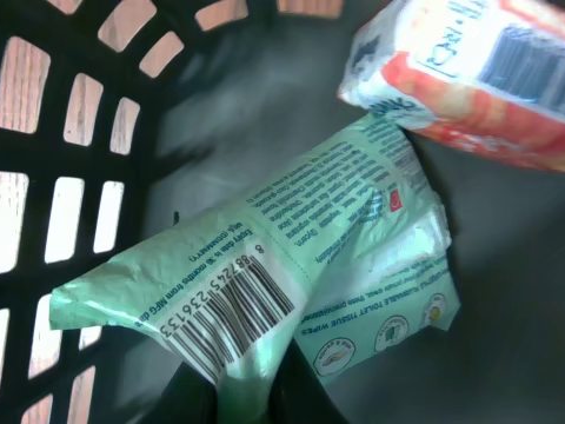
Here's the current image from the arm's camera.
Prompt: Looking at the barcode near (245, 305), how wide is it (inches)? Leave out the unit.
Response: 0.5

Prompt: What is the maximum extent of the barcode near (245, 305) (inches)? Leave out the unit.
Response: 0.9

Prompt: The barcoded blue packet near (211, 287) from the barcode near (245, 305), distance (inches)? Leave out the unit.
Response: 0.3

